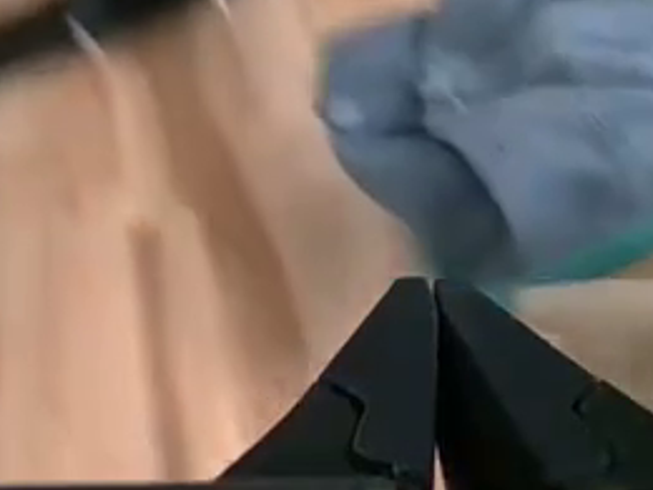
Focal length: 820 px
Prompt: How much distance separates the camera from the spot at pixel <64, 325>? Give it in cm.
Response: approx. 48.5 cm

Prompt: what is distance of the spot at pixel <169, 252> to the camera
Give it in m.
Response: approx. 0.493 m

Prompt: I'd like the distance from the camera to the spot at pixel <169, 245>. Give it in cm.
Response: approx. 49.7 cm

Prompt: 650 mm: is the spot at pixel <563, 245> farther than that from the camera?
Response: nope

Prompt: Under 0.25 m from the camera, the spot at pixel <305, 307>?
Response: nope

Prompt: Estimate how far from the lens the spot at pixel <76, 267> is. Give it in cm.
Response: approx. 51.0 cm

